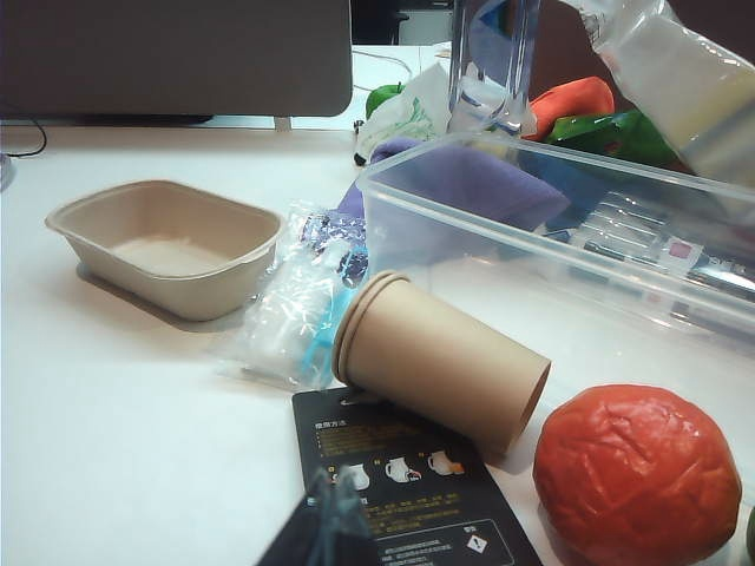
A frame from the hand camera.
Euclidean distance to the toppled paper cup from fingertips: 17.4 cm
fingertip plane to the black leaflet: 11.5 cm
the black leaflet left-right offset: right by 1.7 cm
